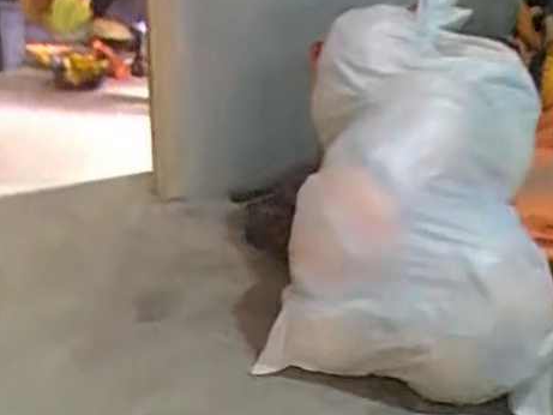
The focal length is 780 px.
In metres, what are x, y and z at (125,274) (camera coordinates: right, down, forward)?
(-0.335, 0.148, 1.773)

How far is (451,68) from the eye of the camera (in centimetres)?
139.0

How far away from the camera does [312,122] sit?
5.262 feet

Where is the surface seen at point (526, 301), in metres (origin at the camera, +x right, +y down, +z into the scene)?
(0.426, 0.161, 1.313)

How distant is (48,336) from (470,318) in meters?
0.917

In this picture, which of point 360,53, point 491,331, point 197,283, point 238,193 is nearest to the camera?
point 491,331

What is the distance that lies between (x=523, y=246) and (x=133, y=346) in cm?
79.7

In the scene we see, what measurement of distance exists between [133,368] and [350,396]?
444mm

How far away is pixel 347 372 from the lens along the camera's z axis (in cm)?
143.2

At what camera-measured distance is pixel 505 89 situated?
4.814ft

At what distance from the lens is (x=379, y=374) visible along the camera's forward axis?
4.552ft

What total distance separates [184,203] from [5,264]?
440 millimetres

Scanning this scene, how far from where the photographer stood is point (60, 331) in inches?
67.31

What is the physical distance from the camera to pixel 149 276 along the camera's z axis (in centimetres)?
172.0

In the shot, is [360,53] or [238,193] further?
[238,193]

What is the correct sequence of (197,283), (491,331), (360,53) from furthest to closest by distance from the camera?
(197,283) → (360,53) → (491,331)

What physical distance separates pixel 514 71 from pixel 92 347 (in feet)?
3.345

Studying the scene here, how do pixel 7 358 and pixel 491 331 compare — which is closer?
pixel 491 331

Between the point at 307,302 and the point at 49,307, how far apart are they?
2.142ft

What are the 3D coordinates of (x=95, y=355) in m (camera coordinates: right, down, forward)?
(-0.367, 0.301, 1.627)

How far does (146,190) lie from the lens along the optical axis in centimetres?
211.0

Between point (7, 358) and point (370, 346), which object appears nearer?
point (370, 346)

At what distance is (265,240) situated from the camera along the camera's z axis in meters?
1.888
